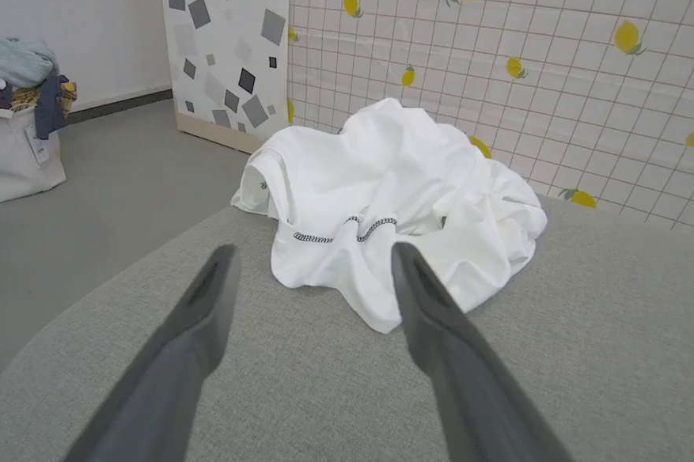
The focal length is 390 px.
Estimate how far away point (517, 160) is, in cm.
91.3
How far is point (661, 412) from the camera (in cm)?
21.4
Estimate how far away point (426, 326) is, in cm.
9.5
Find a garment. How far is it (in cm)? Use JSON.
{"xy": [360, 188], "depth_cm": 36.1}
